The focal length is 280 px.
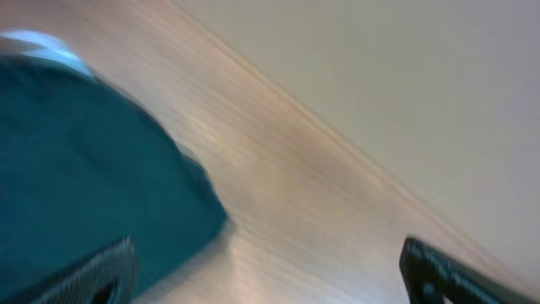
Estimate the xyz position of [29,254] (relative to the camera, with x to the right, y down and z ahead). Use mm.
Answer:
(-228, 96, 256)

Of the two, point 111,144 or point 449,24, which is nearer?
point 449,24

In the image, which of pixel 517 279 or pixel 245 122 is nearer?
pixel 245 122

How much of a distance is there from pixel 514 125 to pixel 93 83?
0.550 meters

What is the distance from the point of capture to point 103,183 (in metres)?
0.315

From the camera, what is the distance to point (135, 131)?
14.02 inches

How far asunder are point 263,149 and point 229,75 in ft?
0.471

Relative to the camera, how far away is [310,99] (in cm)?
46.6

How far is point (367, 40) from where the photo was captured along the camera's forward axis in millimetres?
350

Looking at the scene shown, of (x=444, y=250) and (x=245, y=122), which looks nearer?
(x=245, y=122)

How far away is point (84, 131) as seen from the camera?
326mm

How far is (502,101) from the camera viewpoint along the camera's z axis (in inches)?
13.24

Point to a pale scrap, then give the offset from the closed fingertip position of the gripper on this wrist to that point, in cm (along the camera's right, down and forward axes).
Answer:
(38, 42), offset (-29.3, -17.3, 24.7)

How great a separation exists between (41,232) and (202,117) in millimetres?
234

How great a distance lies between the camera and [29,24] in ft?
1.138

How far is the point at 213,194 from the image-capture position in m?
0.379

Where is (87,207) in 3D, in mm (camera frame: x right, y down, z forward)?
(-200, 60, 297)

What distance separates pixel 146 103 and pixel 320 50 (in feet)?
0.840

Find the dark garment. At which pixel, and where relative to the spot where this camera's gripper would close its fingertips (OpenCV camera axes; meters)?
(84, 169), offset (-0.213, -0.015, 0.217)
